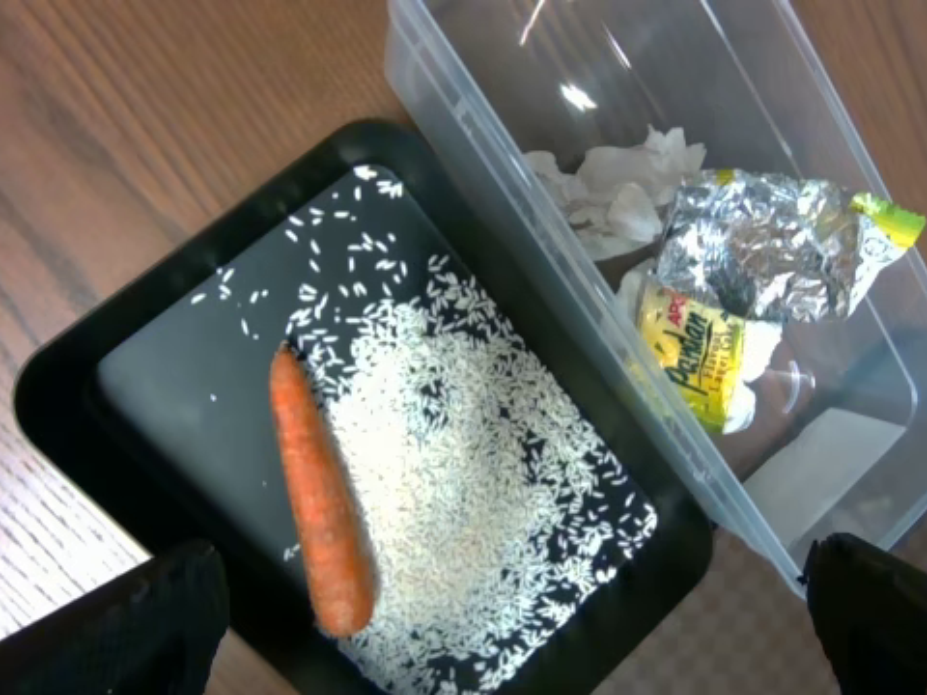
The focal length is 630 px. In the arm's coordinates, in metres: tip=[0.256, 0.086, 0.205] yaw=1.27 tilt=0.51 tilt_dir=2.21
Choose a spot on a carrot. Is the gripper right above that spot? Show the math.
Carrot: at (321, 500)
Spot straight below the gripper: (367, 397)
Error right in the picture: about -0.021 m
Error up in the picture: about -0.042 m
Picture right, in the arm's axes = (cos(yaw), sin(yaw)) = (cos(1.27), sin(1.27)) = (0.296, 0.955)
Picture up, in the arm's axes = (-sin(yaw), cos(yaw)) = (-0.955, 0.296)
Move = error right * picture right + error up * picture up = -0.021 * (0.296, 0.955) + (-0.042) * (-0.955, 0.296) = (0.034, -0.032) m
Target = tip + move = (0.256, 0.086) + (0.034, -0.032) = (0.290, 0.054) m
Distance to move = sqrt(0.034^2 + (-0.032)^2) = 0.047 m
Lined up (within 0.02 m)? 0.047 >= 0.02, so no
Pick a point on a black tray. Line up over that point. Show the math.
Black tray: at (163, 495)
Spot straight below the gripper: (367, 397)
Error right in the picture: about -0.088 m
Error up in the picture: about -0.041 m
Picture right, in the arm's axes = (cos(yaw), sin(yaw)) = (cos(1.27), sin(1.27)) = (0.296, 0.955)
Picture up, in the arm's axes = (-sin(yaw), cos(yaw)) = (-0.955, 0.296)
Move = error right * picture right + error up * picture up = -0.088 * (0.296, 0.955) + (-0.041) * (-0.955, 0.296) = (0.013, -0.096) m
Target = tip + move = (0.256, 0.086) + (0.013, -0.096) = (0.269, -0.010) m
Distance to move = sqrt(0.013^2 + (-0.096)^2) = 0.097 m
Lined up before the move (within 0.02 m)? 0.097 >= 0.02, so no
